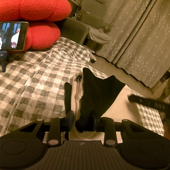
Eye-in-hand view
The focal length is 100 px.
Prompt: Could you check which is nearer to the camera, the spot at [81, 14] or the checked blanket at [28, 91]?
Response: Should be the checked blanket at [28, 91].

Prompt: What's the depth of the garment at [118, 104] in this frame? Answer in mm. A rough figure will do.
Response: Somewhere near 201 mm.

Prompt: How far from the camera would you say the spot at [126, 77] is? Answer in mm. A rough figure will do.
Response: About 1767 mm.

